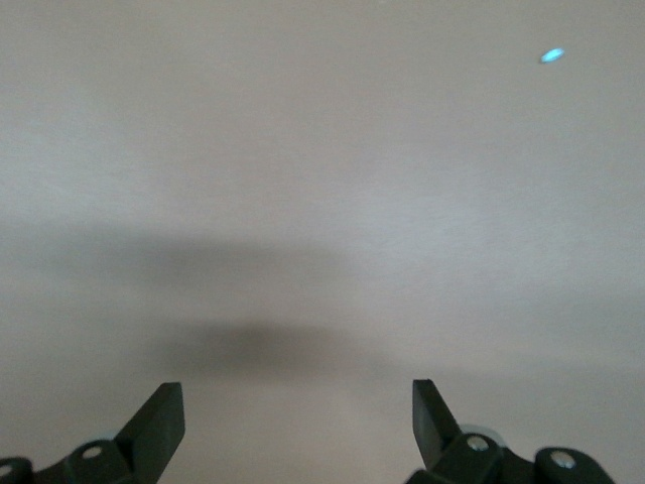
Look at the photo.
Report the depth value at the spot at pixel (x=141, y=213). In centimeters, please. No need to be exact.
27 cm

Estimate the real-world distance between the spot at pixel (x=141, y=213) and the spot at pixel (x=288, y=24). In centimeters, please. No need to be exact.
17 cm

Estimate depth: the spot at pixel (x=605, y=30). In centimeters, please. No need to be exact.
28 cm

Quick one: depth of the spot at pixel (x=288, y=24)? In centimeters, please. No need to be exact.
27 cm

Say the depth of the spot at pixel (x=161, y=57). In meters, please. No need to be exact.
0.27 m

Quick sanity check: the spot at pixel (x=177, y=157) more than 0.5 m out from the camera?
no

